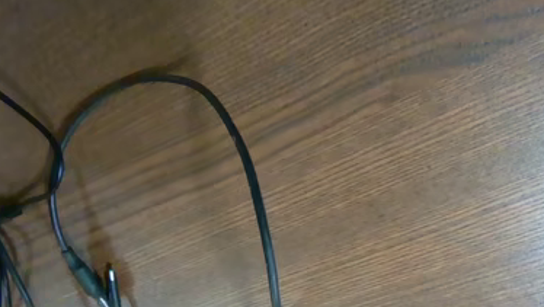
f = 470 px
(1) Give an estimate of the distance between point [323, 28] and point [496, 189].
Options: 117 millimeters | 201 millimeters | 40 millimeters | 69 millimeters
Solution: 117 millimeters
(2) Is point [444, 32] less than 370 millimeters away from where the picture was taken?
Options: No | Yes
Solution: Yes
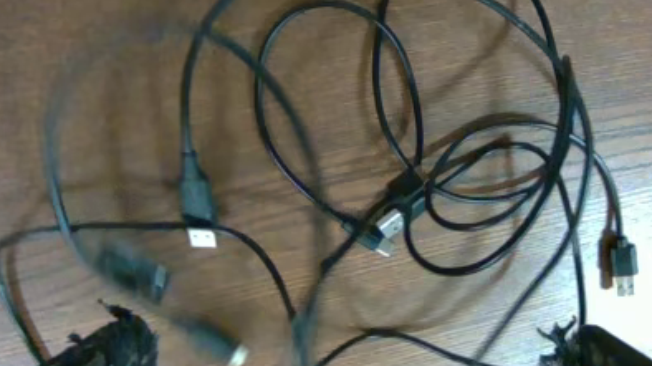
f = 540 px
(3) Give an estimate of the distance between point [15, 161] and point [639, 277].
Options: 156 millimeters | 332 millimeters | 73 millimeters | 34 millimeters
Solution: 332 millimeters
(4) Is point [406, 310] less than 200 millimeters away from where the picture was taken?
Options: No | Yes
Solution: No
